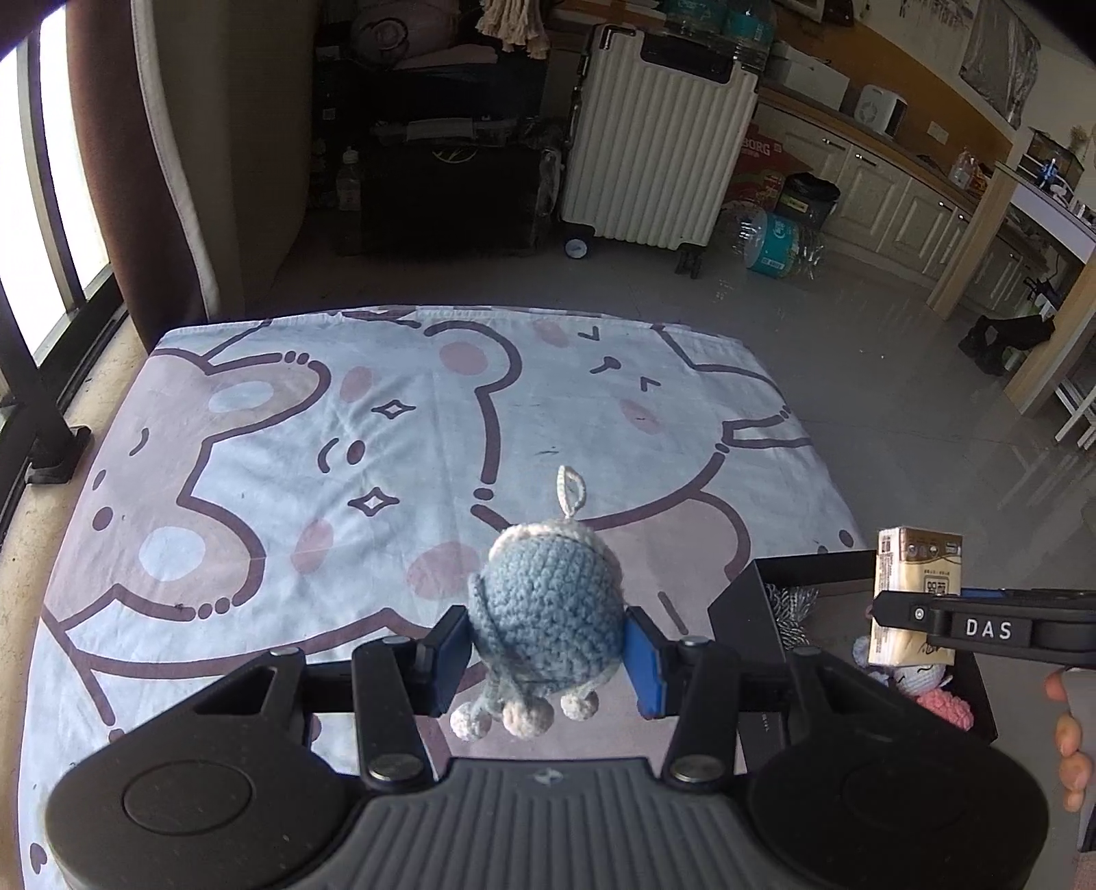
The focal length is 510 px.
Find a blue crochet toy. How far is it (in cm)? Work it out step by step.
Location: (549, 610)
Opposite edges: (468, 597), (624, 617)
Size in pixels = √((624 - 468)² + (617 - 597)²) = 157 px
Real size ≈ 4.4 cm
Distance = focal length · real size / size in pixels = 510 · 4.4 / 157 = 14.3 cm
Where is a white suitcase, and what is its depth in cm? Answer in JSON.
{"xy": [658, 144], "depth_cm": 83.4}
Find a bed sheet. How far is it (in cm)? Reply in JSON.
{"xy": [288, 439], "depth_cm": 38.4}
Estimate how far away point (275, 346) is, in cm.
44.4
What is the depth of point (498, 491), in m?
0.382
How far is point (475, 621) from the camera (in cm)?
13.6
